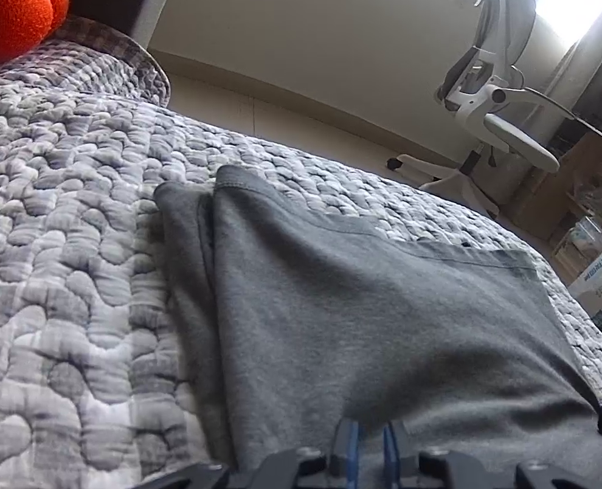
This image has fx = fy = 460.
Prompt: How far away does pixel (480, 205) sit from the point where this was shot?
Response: 1.83 metres

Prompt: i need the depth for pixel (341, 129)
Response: 2.27 metres

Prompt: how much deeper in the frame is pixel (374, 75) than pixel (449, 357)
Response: 1.95 metres

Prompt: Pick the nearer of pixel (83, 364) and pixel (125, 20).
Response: Pixel (83, 364)

